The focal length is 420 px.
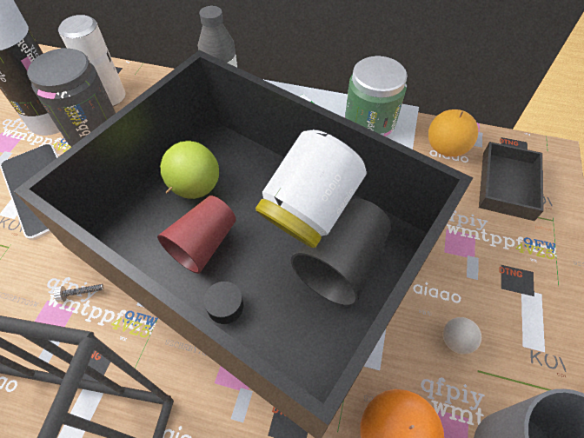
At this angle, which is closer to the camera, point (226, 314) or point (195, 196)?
point (226, 314)

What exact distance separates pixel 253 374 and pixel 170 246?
224mm

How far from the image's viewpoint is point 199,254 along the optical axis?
48.8 cm

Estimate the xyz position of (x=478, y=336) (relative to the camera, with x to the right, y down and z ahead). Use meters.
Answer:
(0.199, 0.126, 0.453)

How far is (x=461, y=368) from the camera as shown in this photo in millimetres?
469

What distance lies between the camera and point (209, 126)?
2.198 ft

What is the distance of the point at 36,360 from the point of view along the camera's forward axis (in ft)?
1.229

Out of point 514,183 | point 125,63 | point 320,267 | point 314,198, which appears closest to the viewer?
point 314,198

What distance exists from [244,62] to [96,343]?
3.034ft

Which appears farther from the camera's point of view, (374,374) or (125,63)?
(125,63)

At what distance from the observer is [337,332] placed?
1.600ft

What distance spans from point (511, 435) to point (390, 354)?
14.7 cm

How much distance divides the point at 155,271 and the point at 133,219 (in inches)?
3.55

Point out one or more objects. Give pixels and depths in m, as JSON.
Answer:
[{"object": "tray", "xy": [512, 182], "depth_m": 0.609}, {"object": "cylinder", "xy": [223, 302], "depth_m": 0.482}, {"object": "jar", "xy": [70, 92], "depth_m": 0.556}]

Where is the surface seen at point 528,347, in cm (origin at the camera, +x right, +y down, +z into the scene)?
(27.0, 14.6, 48.2)

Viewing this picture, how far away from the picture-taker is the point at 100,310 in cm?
50.5

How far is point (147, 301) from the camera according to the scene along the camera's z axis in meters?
0.445

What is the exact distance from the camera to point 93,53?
615mm
